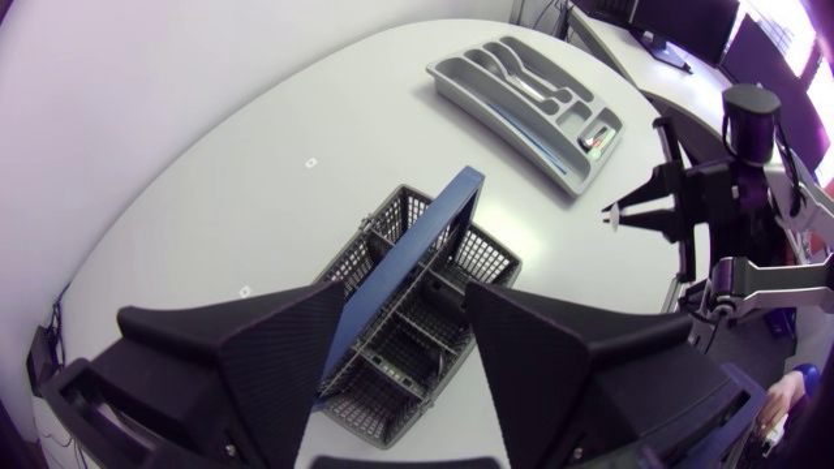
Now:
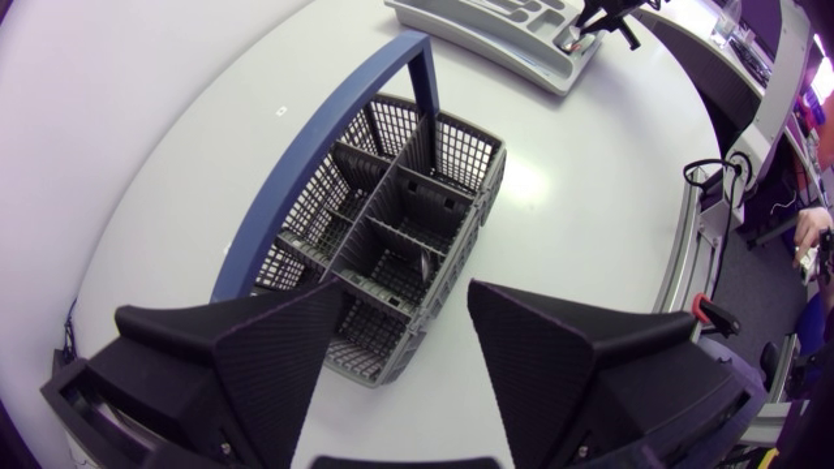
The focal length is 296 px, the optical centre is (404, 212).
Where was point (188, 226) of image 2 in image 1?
[202, 254]
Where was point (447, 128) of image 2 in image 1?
[474, 237]
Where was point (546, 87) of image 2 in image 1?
[561, 186]
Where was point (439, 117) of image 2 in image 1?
[470, 228]
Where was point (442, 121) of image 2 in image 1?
[471, 231]
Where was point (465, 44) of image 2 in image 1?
[495, 129]
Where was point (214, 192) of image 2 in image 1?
[233, 228]
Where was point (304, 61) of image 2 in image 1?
[338, 112]
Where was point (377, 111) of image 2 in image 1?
[412, 205]
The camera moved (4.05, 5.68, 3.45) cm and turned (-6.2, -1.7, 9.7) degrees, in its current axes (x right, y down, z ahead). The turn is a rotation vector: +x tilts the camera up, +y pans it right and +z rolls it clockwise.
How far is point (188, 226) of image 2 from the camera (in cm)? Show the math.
Same point in image 1: (202, 254)
Lens distortion: too large to triangulate
Estimated depth ≈ 37.7 cm
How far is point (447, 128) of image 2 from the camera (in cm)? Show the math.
Same point in image 1: (474, 237)
Lens distortion: small
Corrected for the turn = (474, 237) rotated by (6.2, 1.7, -9.7) degrees = (484, 192)
Parallax in y = 192 − 128 = 64 px
Pixels from centre = 192 − 212 = -20 px
Depth = (focal length × move down − pixels from centre × move ahead) / parallax = (296 × 5.68 − (-20) × 3.45) / 64 = (1681.28 − (-69)) / 64 = 1750.28 / 64 = 27.3 cm
